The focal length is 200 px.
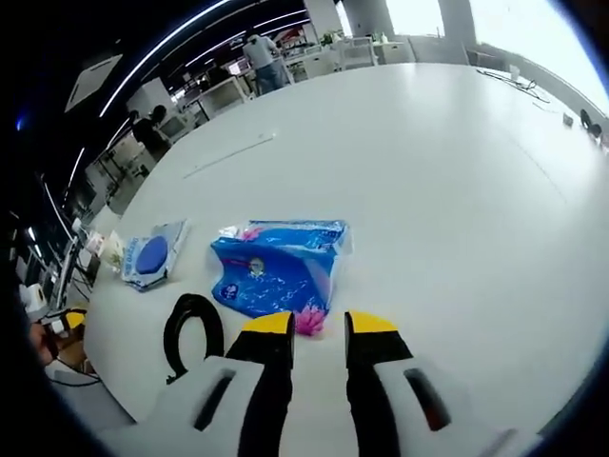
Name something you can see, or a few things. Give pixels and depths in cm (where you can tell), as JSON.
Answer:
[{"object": "tissue pack", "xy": [276, 267], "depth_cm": 17.6}, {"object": "coiled cable", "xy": [190, 333]}]

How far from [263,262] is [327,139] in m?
0.236

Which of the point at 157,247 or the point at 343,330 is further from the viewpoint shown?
the point at 157,247

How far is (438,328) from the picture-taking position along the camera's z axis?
4.48 inches

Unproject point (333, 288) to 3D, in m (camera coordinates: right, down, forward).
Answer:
(0.017, 0.056, 0.164)

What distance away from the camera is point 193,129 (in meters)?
2.312

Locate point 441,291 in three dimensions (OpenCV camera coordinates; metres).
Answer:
(0.102, 0.056, 0.131)

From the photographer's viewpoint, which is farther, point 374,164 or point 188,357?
point 374,164

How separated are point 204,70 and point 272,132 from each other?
13.243 feet

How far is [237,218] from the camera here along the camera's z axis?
0.852ft

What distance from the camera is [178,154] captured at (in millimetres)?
664

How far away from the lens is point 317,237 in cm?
17.1

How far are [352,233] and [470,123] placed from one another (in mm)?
324

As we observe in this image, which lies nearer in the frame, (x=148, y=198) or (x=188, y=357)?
(x=188, y=357)

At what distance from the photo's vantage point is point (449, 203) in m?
0.176

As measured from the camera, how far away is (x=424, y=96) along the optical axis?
35.9 centimetres

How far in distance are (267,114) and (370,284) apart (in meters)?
0.559

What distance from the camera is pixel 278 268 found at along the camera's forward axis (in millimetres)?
175
